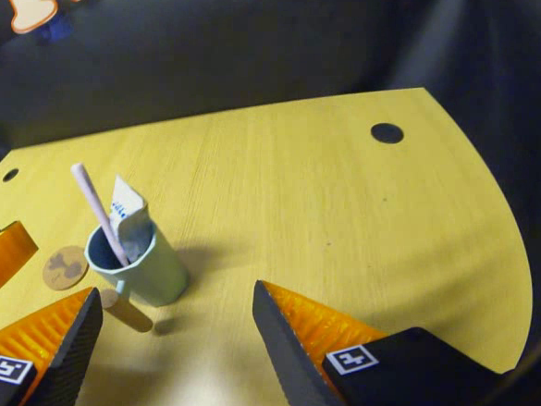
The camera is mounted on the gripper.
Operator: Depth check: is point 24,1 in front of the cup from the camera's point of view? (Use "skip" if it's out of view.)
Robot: no
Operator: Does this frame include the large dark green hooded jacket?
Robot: no
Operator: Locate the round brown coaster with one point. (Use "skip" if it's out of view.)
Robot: 64,268
